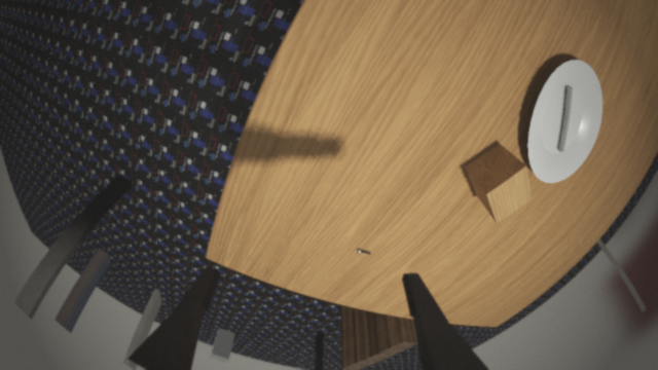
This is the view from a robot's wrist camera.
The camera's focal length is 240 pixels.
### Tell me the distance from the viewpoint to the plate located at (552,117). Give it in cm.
17.7

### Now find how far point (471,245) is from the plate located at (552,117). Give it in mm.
195

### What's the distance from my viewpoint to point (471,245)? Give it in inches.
11.2

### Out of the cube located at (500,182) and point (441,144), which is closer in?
cube located at (500,182)

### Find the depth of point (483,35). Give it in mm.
148

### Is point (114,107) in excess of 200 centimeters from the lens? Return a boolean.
false

